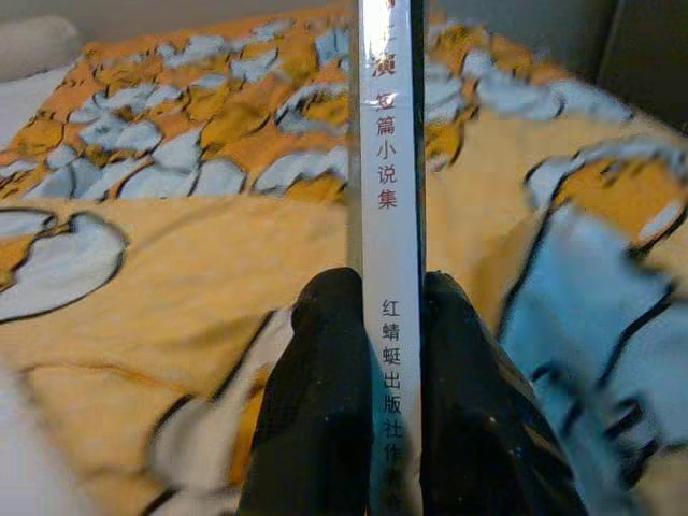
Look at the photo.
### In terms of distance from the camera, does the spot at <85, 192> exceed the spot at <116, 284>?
yes

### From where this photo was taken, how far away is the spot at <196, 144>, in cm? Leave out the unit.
59.7

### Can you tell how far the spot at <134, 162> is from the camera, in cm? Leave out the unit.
58.1

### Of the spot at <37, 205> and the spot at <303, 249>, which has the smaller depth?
spot at <303, 249>

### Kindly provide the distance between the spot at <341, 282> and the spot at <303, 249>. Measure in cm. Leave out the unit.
29.7

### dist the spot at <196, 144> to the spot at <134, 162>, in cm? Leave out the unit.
8.4

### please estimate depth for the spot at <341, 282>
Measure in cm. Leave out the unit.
8.5

